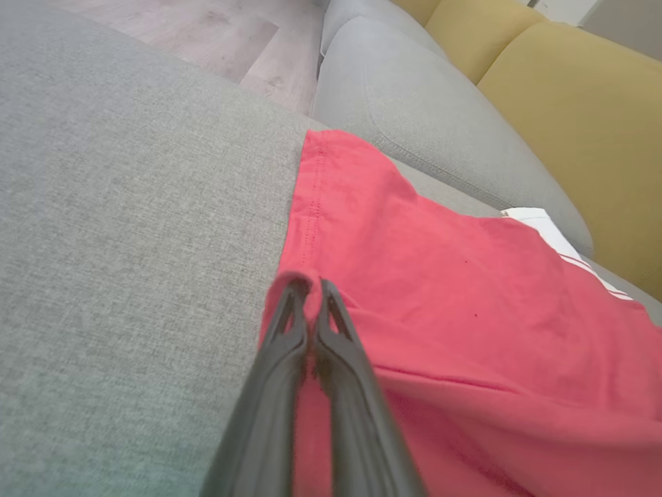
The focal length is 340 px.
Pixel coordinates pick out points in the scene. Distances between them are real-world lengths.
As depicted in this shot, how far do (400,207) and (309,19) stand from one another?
9.049 ft

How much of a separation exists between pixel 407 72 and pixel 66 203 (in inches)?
31.97

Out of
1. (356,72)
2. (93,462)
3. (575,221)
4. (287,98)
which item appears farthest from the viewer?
(287,98)

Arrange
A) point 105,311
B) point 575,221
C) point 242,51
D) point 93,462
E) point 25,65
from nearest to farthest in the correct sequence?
point 93,462 < point 105,311 < point 25,65 < point 575,221 < point 242,51

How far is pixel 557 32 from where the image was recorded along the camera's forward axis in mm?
1173

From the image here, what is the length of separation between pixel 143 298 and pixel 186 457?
6.1 cm

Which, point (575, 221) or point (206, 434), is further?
point (575, 221)

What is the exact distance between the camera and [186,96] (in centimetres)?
24.9

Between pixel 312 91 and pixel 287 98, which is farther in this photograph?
pixel 312 91

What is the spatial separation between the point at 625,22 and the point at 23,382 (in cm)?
190.6

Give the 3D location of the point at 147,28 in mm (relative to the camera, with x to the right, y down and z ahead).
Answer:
(-655, -789, 1172)

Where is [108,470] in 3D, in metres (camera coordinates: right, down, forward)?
(-0.065, 0.065, 0.090)

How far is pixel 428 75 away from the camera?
2.836 feet

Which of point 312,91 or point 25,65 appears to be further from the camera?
point 312,91

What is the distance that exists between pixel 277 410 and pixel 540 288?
0.864 feet

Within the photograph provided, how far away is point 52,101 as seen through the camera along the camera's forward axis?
0.582 feet

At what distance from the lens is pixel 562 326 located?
24.4cm

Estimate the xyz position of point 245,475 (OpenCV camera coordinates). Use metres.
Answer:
(-0.013, 0.035, 0.049)

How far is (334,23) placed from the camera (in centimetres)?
157.2

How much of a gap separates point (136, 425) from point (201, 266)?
0.224 ft

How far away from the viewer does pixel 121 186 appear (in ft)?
0.516

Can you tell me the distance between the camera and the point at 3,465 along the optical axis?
8.0 cm

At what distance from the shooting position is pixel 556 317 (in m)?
0.246
